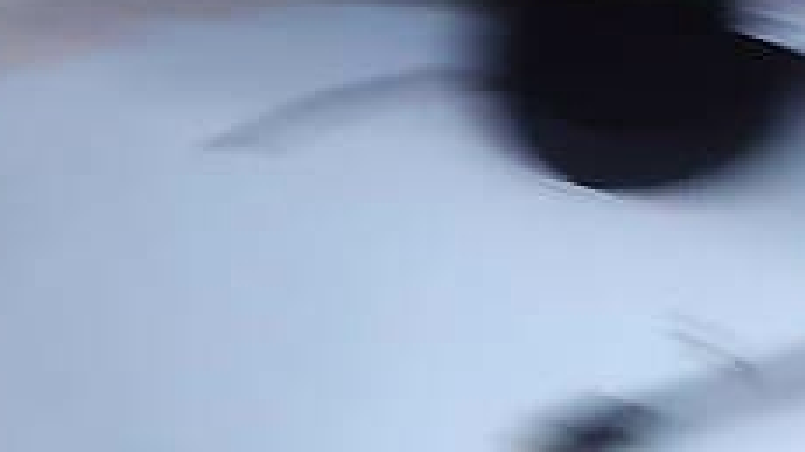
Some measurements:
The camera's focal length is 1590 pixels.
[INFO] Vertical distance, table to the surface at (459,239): 0.0 cm.
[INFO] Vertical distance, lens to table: 28.8 cm.
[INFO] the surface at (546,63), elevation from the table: 1.6 cm.
